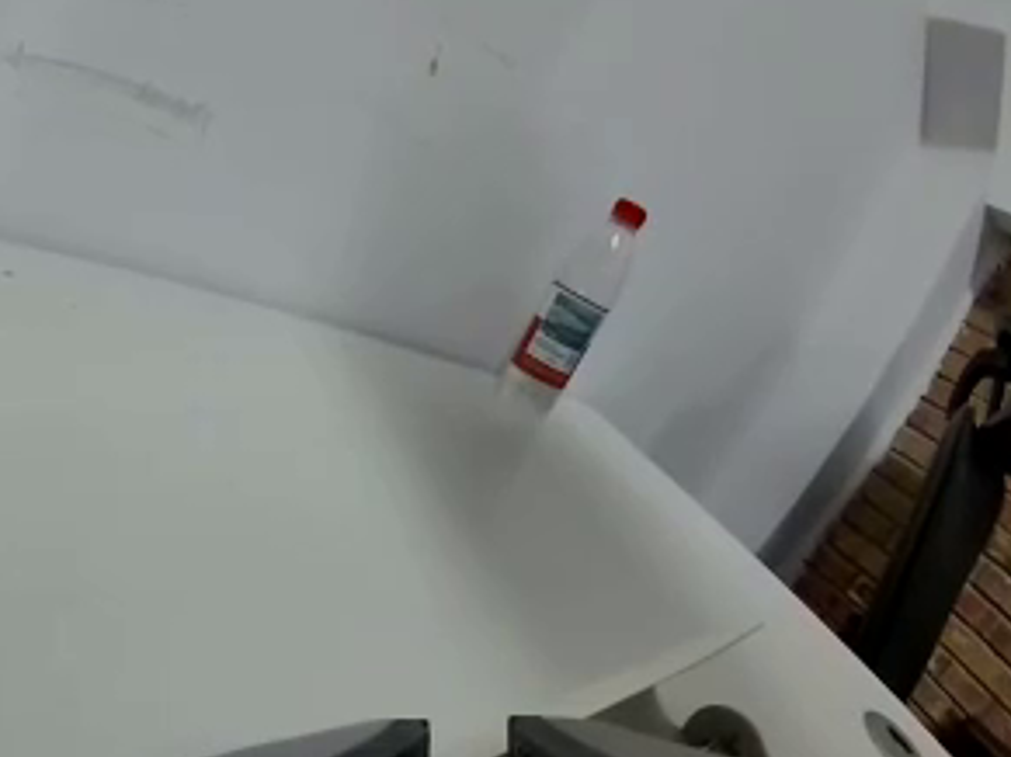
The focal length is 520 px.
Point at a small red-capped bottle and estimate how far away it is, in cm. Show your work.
Position in the image: (592, 276)
Opposite edges: (535, 379), (634, 203)
Apparent size = sqrt((634 - 535)^2 + (379 - 203)^2) = 202 px
Real size: about 19.8 cm
Depth = focal length * real size / apparent size = 520 * 19.8 / 202 = 51.0 cm
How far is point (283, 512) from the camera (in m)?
0.241
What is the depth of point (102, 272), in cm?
36.4
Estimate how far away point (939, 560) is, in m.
0.465
